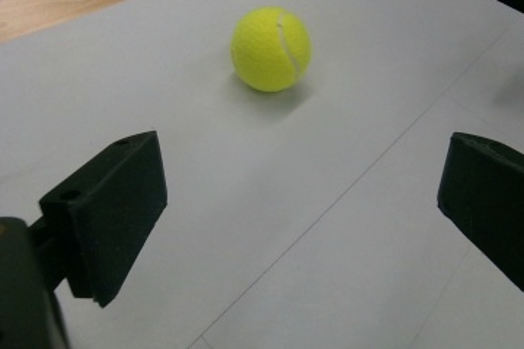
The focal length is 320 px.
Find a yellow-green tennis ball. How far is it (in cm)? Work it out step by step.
Pixel: (270, 42)
Edges: (232, 49), (310, 49)
Size in pixels = 310 - 232 = 78 px
Actual size: about 6.2 cm
Depth = focal length * actual size / size in pixels = 320 * 6.2 / 78 = 25.4 cm
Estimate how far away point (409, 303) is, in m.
0.20
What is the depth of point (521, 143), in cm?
29.6
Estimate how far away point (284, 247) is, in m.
0.20
